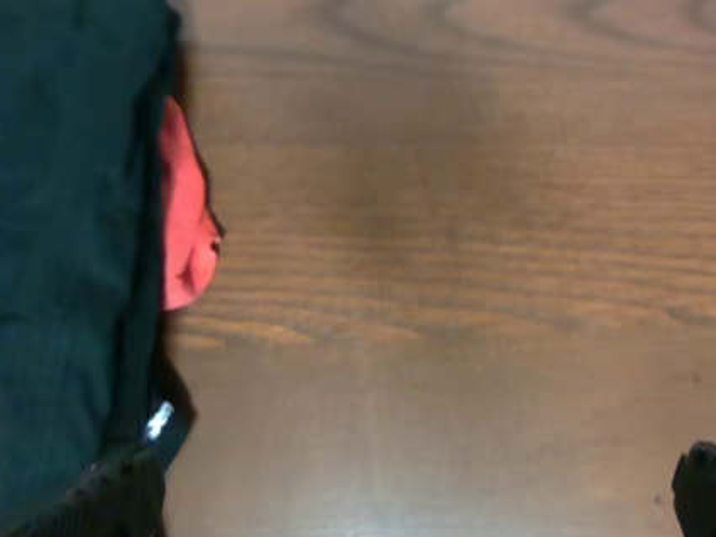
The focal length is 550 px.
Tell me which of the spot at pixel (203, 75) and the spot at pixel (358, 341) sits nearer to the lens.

Comparing the spot at pixel (203, 75) and the spot at pixel (358, 341), the smaller distance from the camera belongs to the spot at pixel (358, 341).

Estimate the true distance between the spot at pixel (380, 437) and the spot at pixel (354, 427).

The direct distance between the spot at pixel (380, 437) and the spot at pixel (354, 427) works out to 18 millimetres.

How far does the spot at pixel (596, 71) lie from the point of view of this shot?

Seen from the camera, the spot at pixel (596, 71) lies at a depth of 402 millimetres.

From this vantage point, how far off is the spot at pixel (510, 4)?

Relative to the camera, the spot at pixel (510, 4) sits at a depth of 422 millimetres.

